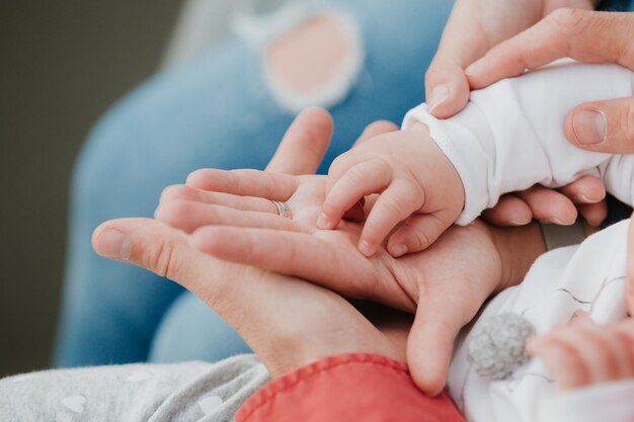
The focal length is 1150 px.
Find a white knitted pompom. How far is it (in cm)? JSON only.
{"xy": [499, 345], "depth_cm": 48.4}
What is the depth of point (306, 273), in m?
0.493
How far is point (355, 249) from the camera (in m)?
0.512
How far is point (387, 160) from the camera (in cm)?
51.9
